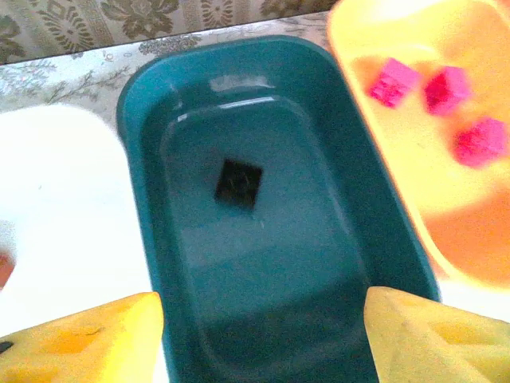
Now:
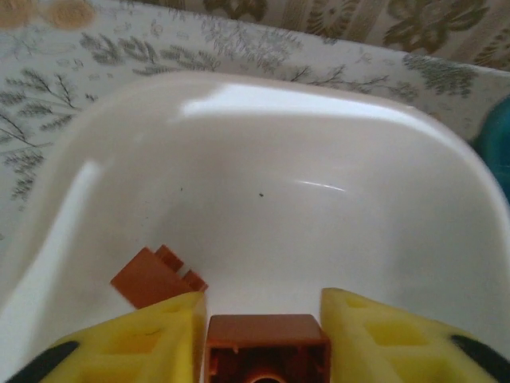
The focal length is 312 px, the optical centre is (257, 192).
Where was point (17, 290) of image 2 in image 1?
out of view
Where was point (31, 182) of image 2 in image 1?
out of view
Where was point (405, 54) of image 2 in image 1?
[140, 44]
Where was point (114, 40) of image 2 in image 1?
out of view
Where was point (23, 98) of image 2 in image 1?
out of view
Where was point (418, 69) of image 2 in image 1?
[152, 51]
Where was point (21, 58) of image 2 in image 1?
out of view
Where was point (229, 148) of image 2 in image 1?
out of view
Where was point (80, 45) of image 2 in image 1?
out of view
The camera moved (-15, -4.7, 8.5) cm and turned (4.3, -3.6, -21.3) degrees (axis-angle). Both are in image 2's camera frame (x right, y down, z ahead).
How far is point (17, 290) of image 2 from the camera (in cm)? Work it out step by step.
In image 1: out of view, so can't triangulate
Depth by eye ~ 9.0 cm
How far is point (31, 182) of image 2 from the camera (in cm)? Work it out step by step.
In image 1: out of view, so can't triangulate
Depth by eye ~ 16.1 cm
